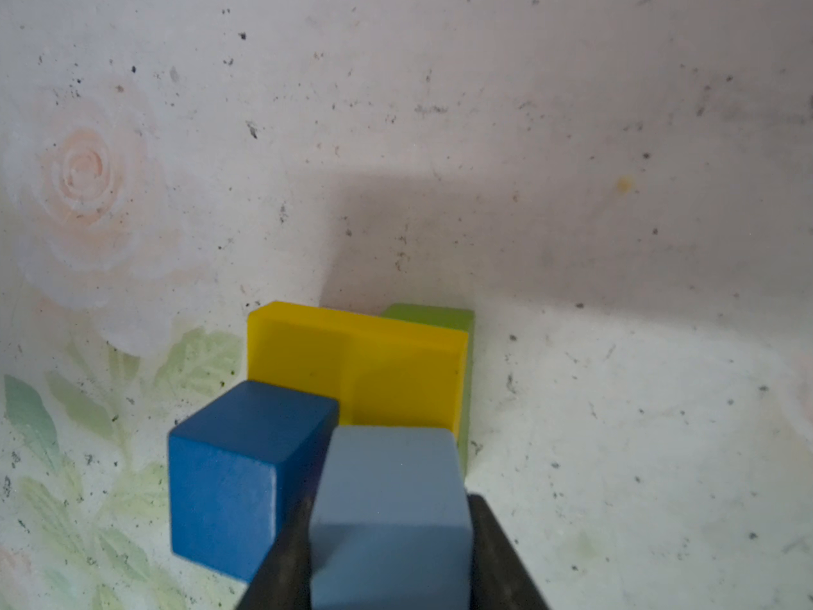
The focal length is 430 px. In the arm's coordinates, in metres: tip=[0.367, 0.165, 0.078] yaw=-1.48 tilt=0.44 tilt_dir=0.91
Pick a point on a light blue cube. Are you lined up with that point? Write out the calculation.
Light blue cube: at (389, 479)
Where the gripper would land: (385, 520)
Offset right in the image ≈ 0.003 m
Offset up in the image ≈ 0.015 m
Image right, in the arm's axes = (cos(yaw), sin(yaw)) = (cos(-1.48), sin(-1.48)) = (0.091, -0.996)
Image up, in the arm's axes = (-sin(yaw), cos(yaw)) = (0.996, 0.091)
Move = offset right * image right + offset up * image up = 0.003 * (0.091, -0.996) + 0.015 * (0.996, 0.091) = (0.015, -0.002) m
Goal = tip + move = (0.367, 0.165) + (0.015, -0.002) = (0.382, 0.163) m
Length of the move = sqrt(0.015^2 + (-0.002)^2) = 0.015 m
Lined up (within 0.02 m)? 0.015 < 0.02, so yes
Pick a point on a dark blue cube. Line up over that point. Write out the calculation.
Dark blue cube: at (245, 473)
Where the gripper would land: (385, 520)
Offset right in the image ≈ -0.027 m
Offset up in the image ≈ 0.012 m
Image right, in the arm's axes = (cos(yaw), sin(yaw)) = (cos(-1.48), sin(-1.48)) = (0.091, -0.996)
Image up, in the arm's axes = (-sin(yaw), cos(yaw)) = (0.996, 0.091)
Move = offset right * image right + offset up * image up = -0.027 * (0.091, -0.996) + 0.012 * (0.996, 0.091) = (0.009, 0.028) m
Goal = tip + move = (0.367, 0.165) + (0.009, 0.028) = (0.376, 0.193) m
Length of the move = sqrt(0.009^2 + 0.028^2) = 0.029 m
Lined up to begin with (within 0.02 m)? 0.029 >= 0.02, so no
